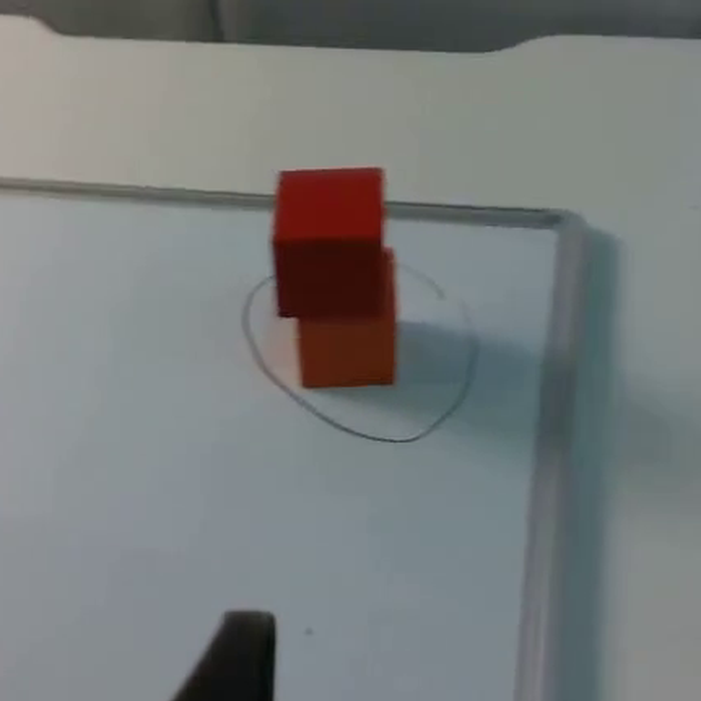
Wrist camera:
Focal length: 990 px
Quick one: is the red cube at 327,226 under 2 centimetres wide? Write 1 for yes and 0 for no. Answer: 0
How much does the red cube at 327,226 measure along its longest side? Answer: around 6.7 centimetres
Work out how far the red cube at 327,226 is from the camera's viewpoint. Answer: around 43.3 centimetres
